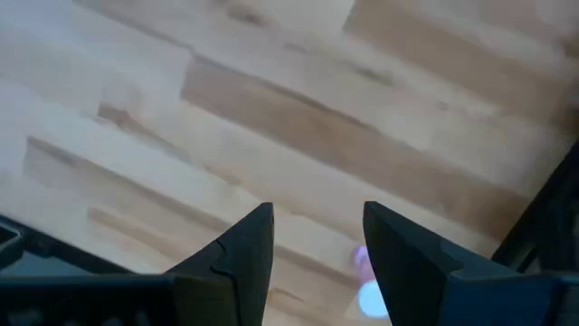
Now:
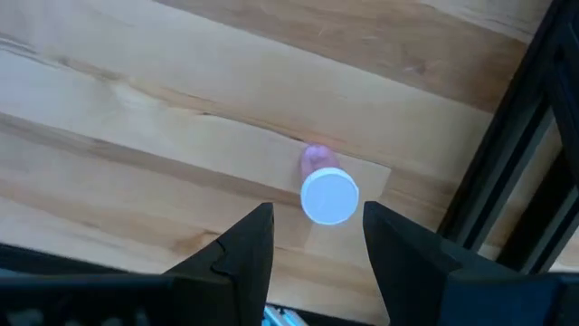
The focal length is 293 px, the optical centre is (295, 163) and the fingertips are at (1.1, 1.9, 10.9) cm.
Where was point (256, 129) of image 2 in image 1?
[328, 231]
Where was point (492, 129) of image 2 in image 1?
[498, 254]
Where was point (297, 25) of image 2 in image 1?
[365, 168]
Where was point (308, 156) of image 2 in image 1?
[360, 256]
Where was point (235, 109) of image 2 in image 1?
[316, 214]
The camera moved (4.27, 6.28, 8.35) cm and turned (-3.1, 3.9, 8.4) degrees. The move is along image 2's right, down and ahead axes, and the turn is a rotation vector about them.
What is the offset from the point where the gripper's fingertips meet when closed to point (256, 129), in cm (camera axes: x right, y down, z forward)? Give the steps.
Match in image 1: (328, 231)
Lens distortion: small
Corrected for the turn = (328, 231) rotated by (3.1, -3.9, -8.4) degrees = (316, 210)
Parallax in y = 210 − 129 = 81 px
Pixels from centre = 210 − 163 = 47 px
Depth = (focal length × move down − pixels from centre × move ahead) ÷ parallax = (293 × 6.28 − 47 × 8.35) ÷ 81 = (1840.04 − 392.45) ÷ 81 = 1447.59 ÷ 81 = 17.9 cm
Right of the camera = (x − centre x) × depth ÷ focal length = (256 − 295) × 17.9 ÷ 293 = -2.4 cm
Down from the camera = (y − centre y) × depth ÷ focal length = (129 − 163) × 17.9 ÷ 293 = -2.1 cm
From the fingertips = (right, down, depth) − fingertips = (-2.4, -2.1, 17.9) − (1.1, 1.9, 10.9) = (-3.5, -4.0, 7.0) cm
Would closing now pinch that exact spot? no
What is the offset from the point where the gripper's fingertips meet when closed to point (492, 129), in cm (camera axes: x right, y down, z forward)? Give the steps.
Match in image 1: (498, 254)
Lens distortion: small
Corrected for the turn = (498, 254) rotated by (3.1, -3.9, -8.4) degrees = (477, 206)
Parallax in y = 206 − 129 = 77 px
Pixels from centre = 206 − 163 = 43 px
Depth = (focal length × move down − pixels from centre × move ahead) ÷ parallax = (293 × 6.28 − 43 × 8.35) ÷ 77 = (1840.04 − 359.05) ÷ 77 = 1480.99 ÷ 77 = 19.2 cm
Right of the camera = (x − centre x) × depth ÷ focal length = (492 − 295) × 19.2 ÷ 293 = 12.9 cm
Down from the camera = (y − centre y) × depth ÷ focal length = (129 − 163) × 19.2 ÷ 293 = -2.2 cm
From the fingertips = (right, down, depth) − fingertips = (12.9, -2.2, 19.2) − (1.1, 1.9, 10.9) = (11.8, -4.1, 8.3) cm
Would closing now pinch that exact spot? no
